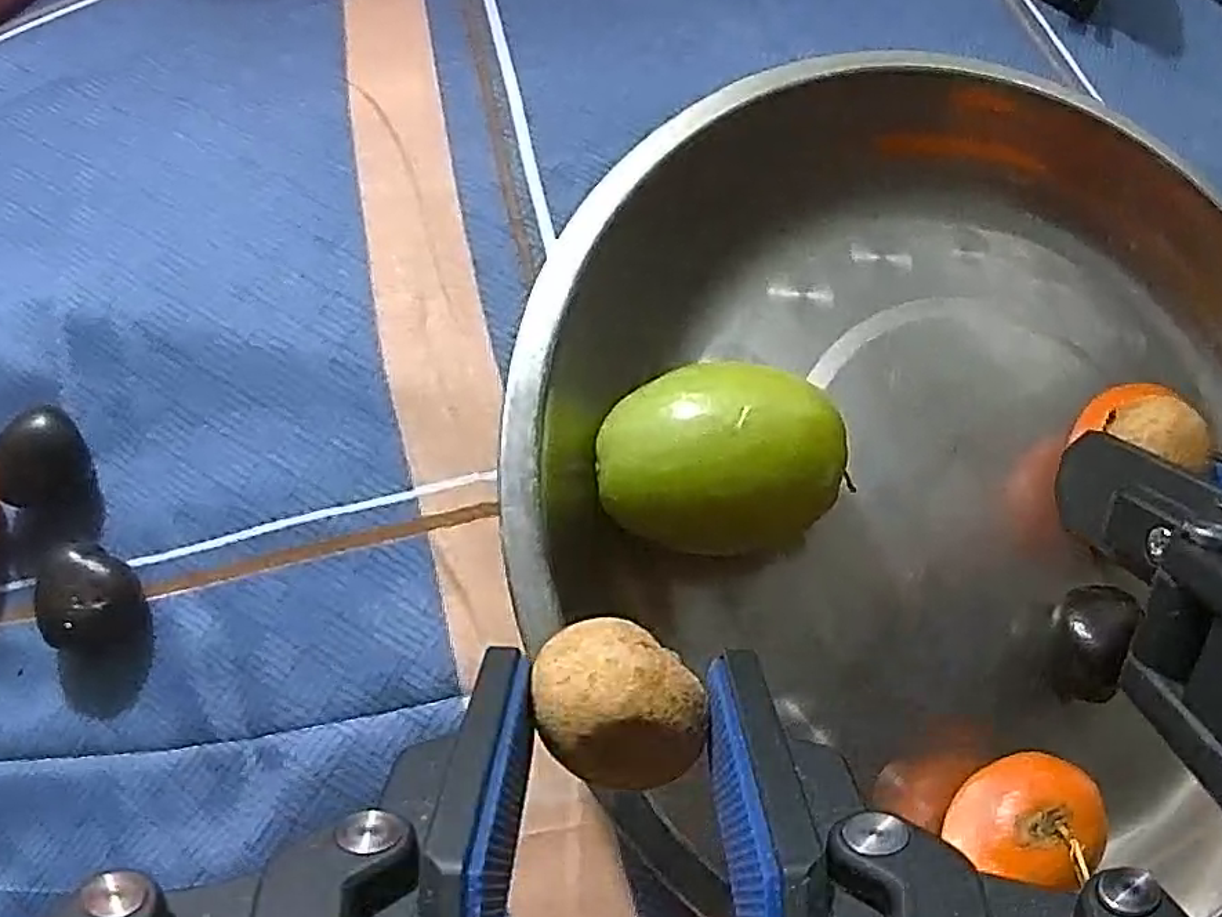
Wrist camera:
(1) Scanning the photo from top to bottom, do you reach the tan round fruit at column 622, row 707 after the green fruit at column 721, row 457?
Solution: yes
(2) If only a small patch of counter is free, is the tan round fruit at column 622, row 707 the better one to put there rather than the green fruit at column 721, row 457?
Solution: yes
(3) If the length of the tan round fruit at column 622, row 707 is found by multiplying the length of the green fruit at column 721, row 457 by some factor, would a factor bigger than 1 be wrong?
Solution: yes
